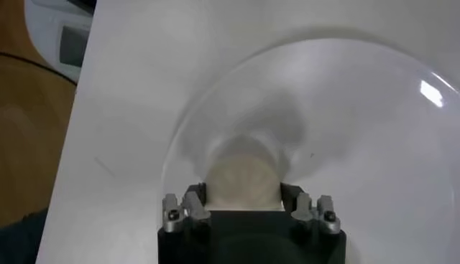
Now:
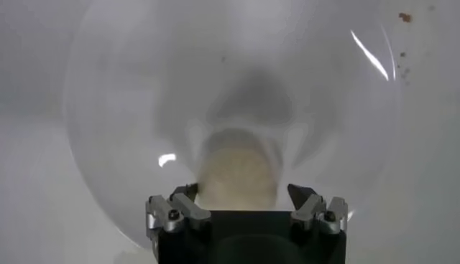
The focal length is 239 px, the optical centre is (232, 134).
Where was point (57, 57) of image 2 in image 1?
[157, 133]
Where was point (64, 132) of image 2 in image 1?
[151, 202]
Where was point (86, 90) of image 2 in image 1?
[181, 171]
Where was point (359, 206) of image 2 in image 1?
out of view
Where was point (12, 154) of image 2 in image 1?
[104, 216]
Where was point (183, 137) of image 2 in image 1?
hidden
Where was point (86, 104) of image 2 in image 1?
[178, 184]
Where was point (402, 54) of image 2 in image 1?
out of view
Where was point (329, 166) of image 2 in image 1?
out of view
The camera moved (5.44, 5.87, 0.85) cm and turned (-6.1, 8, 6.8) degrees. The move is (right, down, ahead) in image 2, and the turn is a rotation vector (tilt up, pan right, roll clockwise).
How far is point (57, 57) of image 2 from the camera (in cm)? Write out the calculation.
Match in image 1: (157, 133)
Lens distortion: small
Corrected for the turn = (157, 133) rotated by (6.1, -8, -6.8) degrees = (117, 118)
Parallax in y = 118 - 57 = 61 px
Pixels from centre = 118 - 134 = -16 px
Depth = (focal length × move down - pixels from centre × move ahead) / parallax = (239 × 5.87 - (-16) × 0.85) / 61 = (1402.93 - (-13.6)) / 61 = 1416.53 / 61 = 23.2 cm
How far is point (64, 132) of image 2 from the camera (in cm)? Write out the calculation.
Match in image 1: (151, 202)
Lens distortion: small
Corrected for the turn = (151, 202) rotated by (6.1, -8, -6.8) degrees = (122, 190)
Parallax in x = 122 - 64 = 58 px
Pixels from centre = 122 - 232 = -110 px
Depth = (focal length × move right - pixels from centre × move ahead) / parallax = (239 × 5.44 - (-110) × 0.85) / 58 = (1300.16 - (-93.5)) / 58 = 1393.66 / 58 = 24.0 cm
